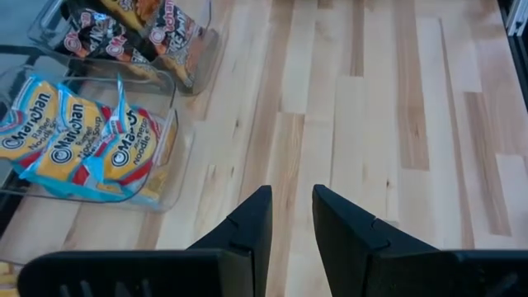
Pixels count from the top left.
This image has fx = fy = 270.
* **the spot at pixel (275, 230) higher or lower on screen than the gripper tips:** lower
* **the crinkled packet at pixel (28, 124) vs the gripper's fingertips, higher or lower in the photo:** higher
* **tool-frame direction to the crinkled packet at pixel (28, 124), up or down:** down
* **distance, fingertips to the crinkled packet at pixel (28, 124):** 0.417 m
